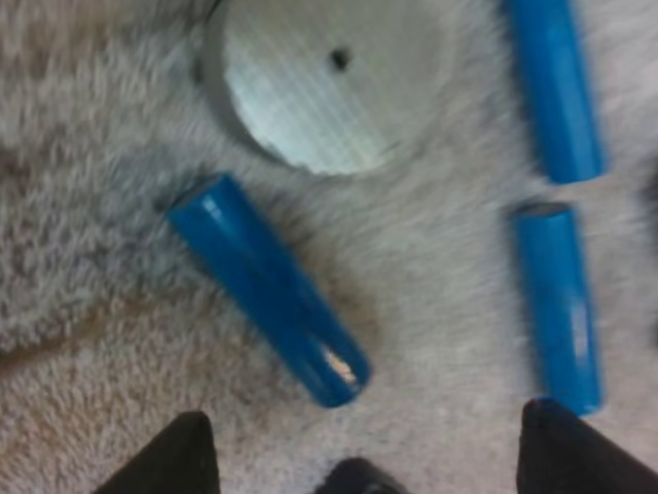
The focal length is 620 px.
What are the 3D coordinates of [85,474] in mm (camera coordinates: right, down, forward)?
(-61, 52, 151)

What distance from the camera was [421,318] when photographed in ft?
0.597

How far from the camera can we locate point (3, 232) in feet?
0.449

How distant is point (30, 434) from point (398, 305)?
98 millimetres

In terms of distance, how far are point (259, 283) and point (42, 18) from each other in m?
0.073

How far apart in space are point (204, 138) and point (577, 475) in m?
0.110

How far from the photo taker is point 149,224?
0.148m

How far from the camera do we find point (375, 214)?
0.171m

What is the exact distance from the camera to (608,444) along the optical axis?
84 mm

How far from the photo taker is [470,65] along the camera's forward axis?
0.176 meters

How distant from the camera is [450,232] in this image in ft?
0.596

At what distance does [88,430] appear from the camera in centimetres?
15.0

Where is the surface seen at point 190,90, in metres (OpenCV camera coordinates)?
(-0.036, -0.040, 0.148)

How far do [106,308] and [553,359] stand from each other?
0.127 meters

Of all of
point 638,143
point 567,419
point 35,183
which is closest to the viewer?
point 567,419

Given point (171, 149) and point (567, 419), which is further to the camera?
point (171, 149)

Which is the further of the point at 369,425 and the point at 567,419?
the point at 369,425

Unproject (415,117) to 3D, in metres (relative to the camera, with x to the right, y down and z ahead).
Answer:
(0.017, -0.032, 0.141)

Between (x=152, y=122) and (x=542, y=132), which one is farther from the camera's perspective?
(x=542, y=132)

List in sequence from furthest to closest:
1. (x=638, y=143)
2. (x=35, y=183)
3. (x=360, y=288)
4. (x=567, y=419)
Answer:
(x=638, y=143), (x=360, y=288), (x=35, y=183), (x=567, y=419)

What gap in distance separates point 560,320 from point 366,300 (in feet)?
0.193

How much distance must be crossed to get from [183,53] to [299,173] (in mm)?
39

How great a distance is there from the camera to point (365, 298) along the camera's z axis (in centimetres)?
17.4
